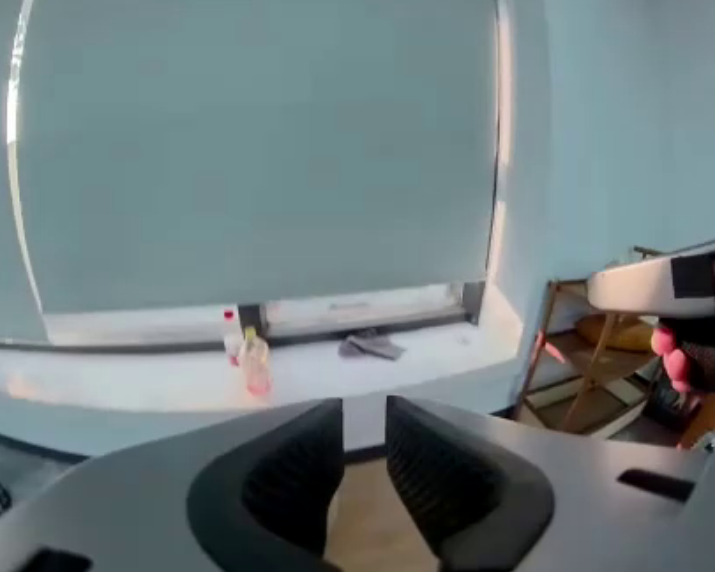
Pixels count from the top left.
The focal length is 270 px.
- Work out how far point (604, 378) is from the camera's viewpoint. Use centimetres.
- 75 centimetres.
- nearer the camera? point (461, 299) or point (518, 272)
- Point (518, 272).
- Need depth of point (279, 391) from the camera. Use centimetres.
- 91 centimetres.
- What's the depth to point (438, 361)? Use centimetres.
- 106 centimetres.
